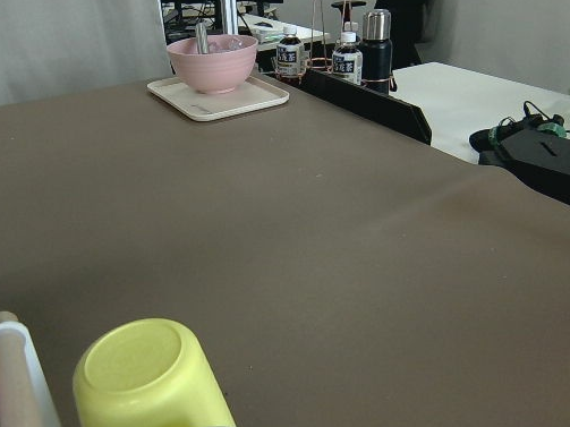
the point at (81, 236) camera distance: 633 mm
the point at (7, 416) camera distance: 184 mm
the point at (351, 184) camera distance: 731 mm
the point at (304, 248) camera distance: 592 mm
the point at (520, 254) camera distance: 569 mm
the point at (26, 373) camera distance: 205 mm
